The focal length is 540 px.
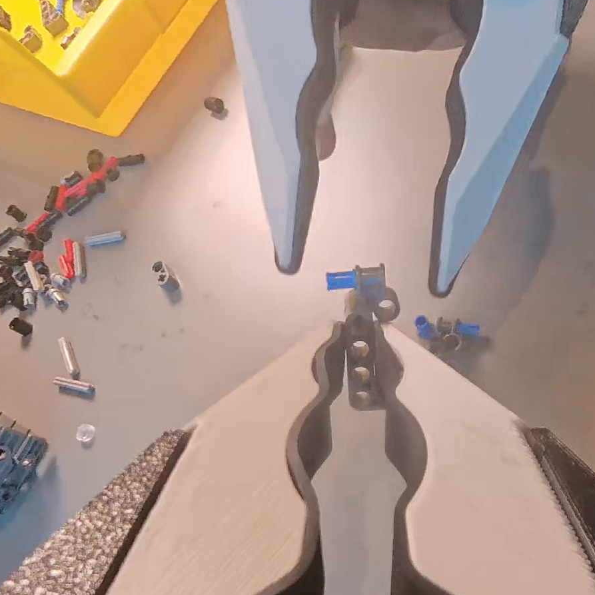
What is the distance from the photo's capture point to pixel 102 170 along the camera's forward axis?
1.123ft

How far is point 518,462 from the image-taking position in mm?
82

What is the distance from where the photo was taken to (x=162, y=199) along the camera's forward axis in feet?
1.03

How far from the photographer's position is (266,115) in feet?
0.47

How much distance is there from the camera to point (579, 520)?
69mm

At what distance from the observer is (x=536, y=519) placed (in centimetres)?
7.0

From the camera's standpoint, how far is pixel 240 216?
283mm

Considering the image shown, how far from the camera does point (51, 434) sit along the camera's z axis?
266mm

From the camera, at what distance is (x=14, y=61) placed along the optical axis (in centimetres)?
31.7
